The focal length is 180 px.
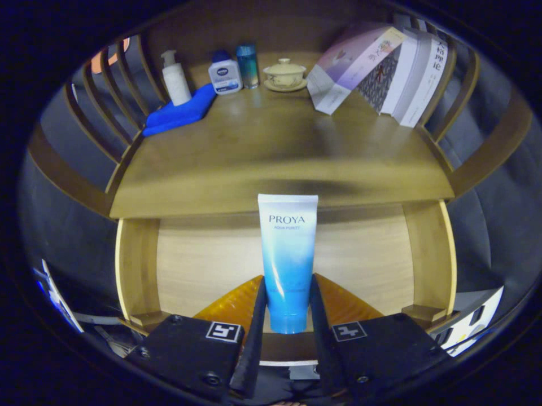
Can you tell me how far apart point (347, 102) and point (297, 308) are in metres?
0.369

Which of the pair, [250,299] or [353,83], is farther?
[353,83]

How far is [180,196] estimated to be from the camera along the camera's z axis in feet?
0.700

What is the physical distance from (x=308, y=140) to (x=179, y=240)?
0.296 metres

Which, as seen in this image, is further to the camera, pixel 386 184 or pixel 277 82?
pixel 277 82

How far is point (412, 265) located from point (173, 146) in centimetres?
48.1

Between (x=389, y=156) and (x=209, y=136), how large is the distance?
0.889 feet

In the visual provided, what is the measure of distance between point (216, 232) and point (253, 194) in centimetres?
14.7

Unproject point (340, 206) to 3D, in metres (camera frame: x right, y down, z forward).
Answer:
(0.074, 0.004, 0.185)

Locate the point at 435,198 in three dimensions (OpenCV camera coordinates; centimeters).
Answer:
(22.1, -0.8, 17.0)

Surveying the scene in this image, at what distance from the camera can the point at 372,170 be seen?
7.82 inches

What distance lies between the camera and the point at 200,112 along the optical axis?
27.9 cm

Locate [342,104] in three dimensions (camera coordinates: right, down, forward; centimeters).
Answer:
(12.6, -21.4, 27.0)

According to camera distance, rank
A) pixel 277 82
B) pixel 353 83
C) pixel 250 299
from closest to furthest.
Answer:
1. pixel 250 299
2. pixel 353 83
3. pixel 277 82

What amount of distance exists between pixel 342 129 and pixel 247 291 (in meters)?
0.262

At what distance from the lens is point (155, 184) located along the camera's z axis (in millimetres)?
229

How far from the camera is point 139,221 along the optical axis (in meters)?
0.255

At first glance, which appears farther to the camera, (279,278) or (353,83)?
(353,83)

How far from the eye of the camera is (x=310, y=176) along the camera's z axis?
0.669ft

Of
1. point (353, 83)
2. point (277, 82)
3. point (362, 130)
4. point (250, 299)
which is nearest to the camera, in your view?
point (250, 299)

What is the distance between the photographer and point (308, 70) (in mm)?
284

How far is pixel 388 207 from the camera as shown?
0.946 feet

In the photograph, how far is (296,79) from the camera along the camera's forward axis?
0.266m
